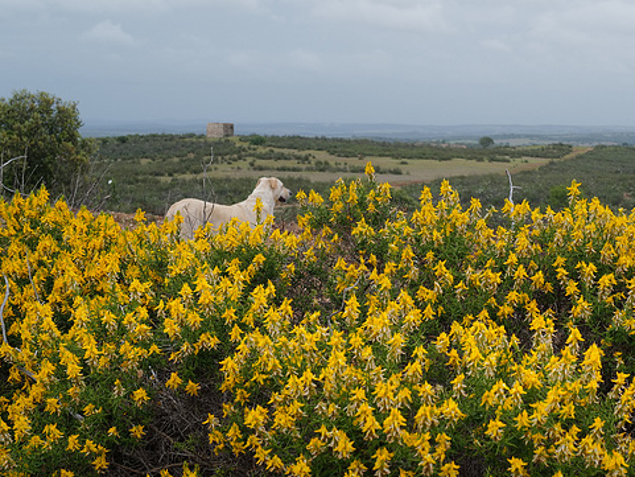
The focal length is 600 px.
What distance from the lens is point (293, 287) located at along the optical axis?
484 centimetres

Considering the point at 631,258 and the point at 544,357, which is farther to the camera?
the point at 631,258

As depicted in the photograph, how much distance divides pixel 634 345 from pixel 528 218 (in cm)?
187

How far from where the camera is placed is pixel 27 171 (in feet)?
56.7

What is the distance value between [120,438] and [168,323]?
0.82 meters

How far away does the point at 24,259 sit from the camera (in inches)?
211

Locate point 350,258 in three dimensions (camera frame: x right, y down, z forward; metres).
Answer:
(0.30, 0.18, 5.36)

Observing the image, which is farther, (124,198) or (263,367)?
(124,198)

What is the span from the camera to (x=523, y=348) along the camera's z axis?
157 inches

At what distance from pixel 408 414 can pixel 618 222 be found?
304 centimetres

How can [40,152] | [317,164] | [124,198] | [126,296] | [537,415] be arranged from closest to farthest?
[537,415] < [126,296] < [40,152] < [124,198] < [317,164]

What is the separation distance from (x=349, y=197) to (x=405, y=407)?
287 cm

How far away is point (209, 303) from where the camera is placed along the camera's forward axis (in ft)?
11.9

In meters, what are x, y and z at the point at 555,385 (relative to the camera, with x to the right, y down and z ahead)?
(1.16, 0.72, 2.88)

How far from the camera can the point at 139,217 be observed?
5.74 m

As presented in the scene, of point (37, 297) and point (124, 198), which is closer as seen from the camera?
point (37, 297)

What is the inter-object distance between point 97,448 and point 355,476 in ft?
5.59

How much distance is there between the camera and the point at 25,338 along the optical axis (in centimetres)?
409

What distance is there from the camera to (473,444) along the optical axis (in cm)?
283

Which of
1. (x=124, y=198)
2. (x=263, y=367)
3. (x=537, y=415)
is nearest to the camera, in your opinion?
(x=537, y=415)

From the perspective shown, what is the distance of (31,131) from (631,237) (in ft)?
53.6

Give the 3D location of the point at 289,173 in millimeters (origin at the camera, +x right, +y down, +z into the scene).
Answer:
(-1586, -3731, 34670)

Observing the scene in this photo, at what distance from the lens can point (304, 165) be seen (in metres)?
39.6
